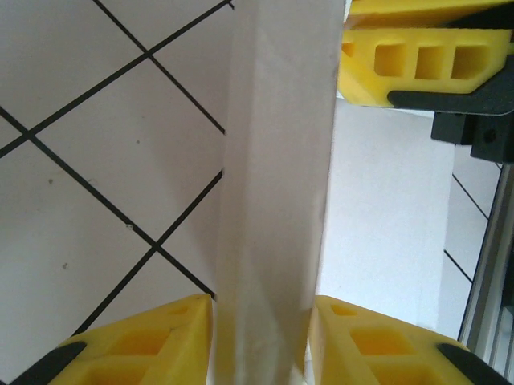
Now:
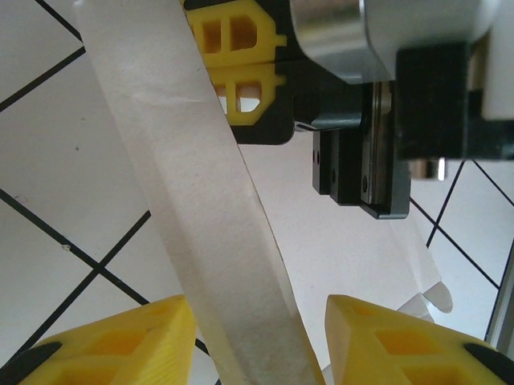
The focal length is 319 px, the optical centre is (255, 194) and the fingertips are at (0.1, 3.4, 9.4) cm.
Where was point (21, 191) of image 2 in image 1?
[93, 175]
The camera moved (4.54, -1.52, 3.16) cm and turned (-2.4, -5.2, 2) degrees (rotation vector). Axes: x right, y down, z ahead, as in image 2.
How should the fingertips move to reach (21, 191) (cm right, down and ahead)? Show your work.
Same point in image 1: (93, 175)
Lens distortion: small
Without the rotation = (93, 175) rotated by (2.4, 5.2, -2) degrees = (127, 168)
Disparity in x = 127 - 21 = 106 px
Pixels from centre = 127 - 255 = -128 px
Depth = (focal length × move right - pixels from centre × move ahead) / disparity = (319 × 4.54 - (-128) × 3.16) / 106 = (1448.26 - (-404.48)) / 106 = 1852.74 / 106 = 17.5 cm
Right of the camera ≈ -13.0 cm
Down from the camera ≈ -0.2 cm
From the fingertips = (right, down, depth) - fingertips = (-13.0, -0.2, 17.5) - (0.1, 3.4, 9.4) = (-13.1, -3.6, 8.1) cm
Between the fingers? no
